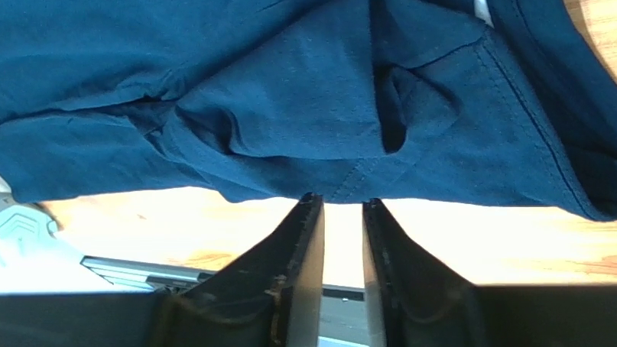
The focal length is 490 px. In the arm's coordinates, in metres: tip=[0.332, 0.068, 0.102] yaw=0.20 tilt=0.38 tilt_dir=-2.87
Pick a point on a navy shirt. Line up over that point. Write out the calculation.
Navy shirt: at (261, 45)
Spot straight below the gripper: (413, 47)
Offset right in the image ≈ -0.069 m
Offset up in the image ≈ -0.018 m
Image right, in the arm's axes = (cos(yaw), sin(yaw)) = (cos(0.20), sin(0.20)) = (0.980, 0.199)
Image up, in the arm's axes = (-sin(yaw), cos(yaw)) = (-0.199, 0.980)
Move = offset right × image right + offset up × image up = -0.069 × (0.980, 0.199) + (-0.018) × (-0.199, 0.980) = (-0.064, -0.031) m
Target = tip + move = (0.332, 0.068) + (-0.064, -0.031) = (0.268, 0.037) m
Distance to move = √((-0.064)² + (-0.031)²) = 0.071 m
Already lined up (within 0.02 m)? 0.071 ≥ 0.02, so no
